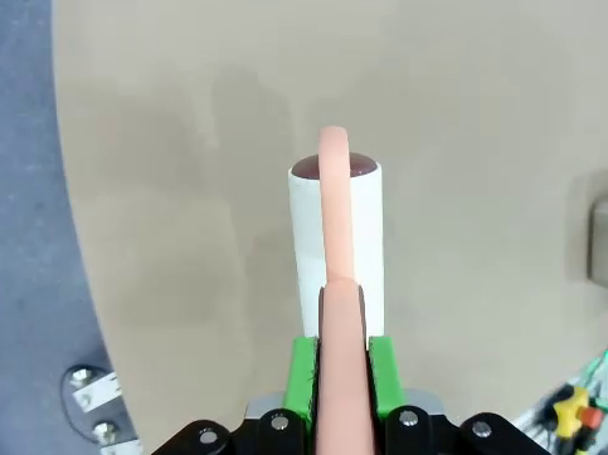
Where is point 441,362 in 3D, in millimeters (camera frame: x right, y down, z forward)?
(123, 122, 387)

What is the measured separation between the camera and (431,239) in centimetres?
36.1

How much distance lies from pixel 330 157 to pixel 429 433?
3.97 inches

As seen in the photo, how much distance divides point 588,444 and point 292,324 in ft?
2.96

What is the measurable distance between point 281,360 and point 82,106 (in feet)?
0.70

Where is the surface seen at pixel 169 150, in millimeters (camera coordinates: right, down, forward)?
(-80, -46, 262)

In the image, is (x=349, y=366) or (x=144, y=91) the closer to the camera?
(x=349, y=366)

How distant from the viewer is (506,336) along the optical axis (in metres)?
0.43

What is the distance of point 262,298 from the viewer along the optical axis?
30.1cm

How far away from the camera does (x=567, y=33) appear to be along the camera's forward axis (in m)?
0.42

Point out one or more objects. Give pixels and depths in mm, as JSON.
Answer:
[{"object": "white roller", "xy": [366, 236], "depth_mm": 195}]

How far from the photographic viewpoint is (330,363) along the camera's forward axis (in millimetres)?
131

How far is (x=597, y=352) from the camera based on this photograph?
21.33 inches

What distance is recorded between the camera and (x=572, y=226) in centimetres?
46.1

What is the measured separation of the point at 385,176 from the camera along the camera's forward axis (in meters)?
0.33

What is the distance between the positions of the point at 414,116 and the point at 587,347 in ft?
1.42

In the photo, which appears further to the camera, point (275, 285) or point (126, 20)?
point (275, 285)

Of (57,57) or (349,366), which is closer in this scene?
(349,366)
